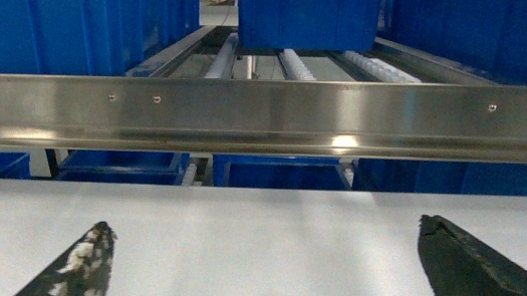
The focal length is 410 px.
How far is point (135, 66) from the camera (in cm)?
57.2
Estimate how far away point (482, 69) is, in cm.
64.7
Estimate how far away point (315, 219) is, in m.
0.535
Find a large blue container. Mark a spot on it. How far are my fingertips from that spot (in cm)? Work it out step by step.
Where the fingertips would meet: pixel (269, 233), depth ≈ 10.0 cm
Large blue container: pixel (281, 5), depth ≈ 92.1 cm
Ahead = object depth - fingertip depth = 92.1 - 10.0 = 82.1 cm
Right of the fingertips ≈ 9.9 cm
Down from the fingertips ≈ -33.6 cm
Distance = sqrt(ahead^2 + right^2 + down^2) = sqrt(82.1^2 + 9.9^2 + (-33.6)^2) = 89.3 cm
